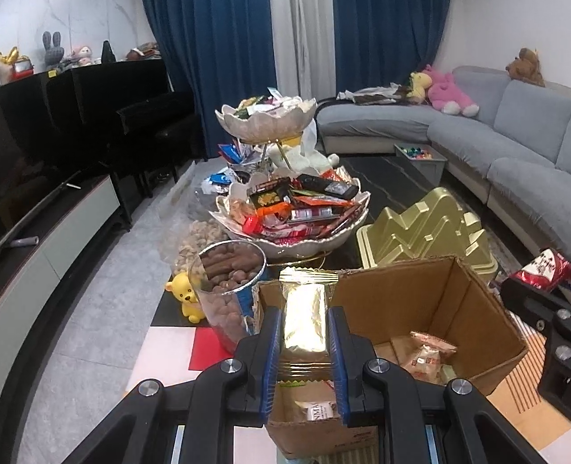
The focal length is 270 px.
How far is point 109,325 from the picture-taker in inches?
36.56

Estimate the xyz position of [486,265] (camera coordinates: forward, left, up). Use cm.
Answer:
(30.5, -28.0, -4.4)

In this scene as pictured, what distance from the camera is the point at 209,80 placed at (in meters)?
2.148

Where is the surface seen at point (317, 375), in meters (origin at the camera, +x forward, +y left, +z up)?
(0.102, -0.013, -0.059)

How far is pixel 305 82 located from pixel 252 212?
216.6 cm

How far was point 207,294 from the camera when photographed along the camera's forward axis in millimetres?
289

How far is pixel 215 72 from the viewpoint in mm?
2120

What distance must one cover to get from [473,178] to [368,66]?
1.587 m

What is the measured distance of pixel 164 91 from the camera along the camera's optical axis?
223.6cm

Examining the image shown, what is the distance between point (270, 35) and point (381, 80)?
1109mm

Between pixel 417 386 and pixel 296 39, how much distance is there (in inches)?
102.47

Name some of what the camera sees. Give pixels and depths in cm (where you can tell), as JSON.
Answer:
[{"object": "slim gold foil-wrapped bar", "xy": [304, 321], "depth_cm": 11.7}, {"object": "clear round plastic tub", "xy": [229, 294]}]

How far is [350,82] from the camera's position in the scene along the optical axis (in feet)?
7.302

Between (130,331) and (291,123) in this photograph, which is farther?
(130,331)

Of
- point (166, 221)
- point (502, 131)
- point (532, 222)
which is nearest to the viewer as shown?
point (166, 221)

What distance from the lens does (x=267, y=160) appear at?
0.827 metres

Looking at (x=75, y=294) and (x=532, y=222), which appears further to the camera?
(x=75, y=294)

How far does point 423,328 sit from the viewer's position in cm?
33.7
